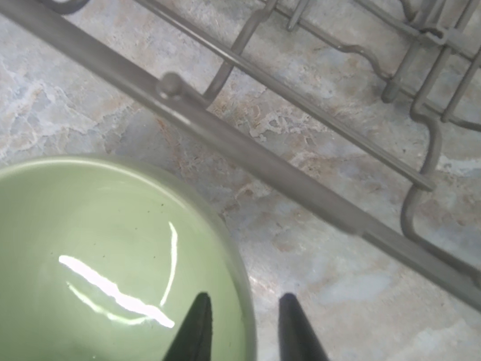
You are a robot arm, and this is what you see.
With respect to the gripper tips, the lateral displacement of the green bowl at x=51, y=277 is 7.4 cm left.
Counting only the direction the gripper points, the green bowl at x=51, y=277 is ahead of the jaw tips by 2.1 cm.
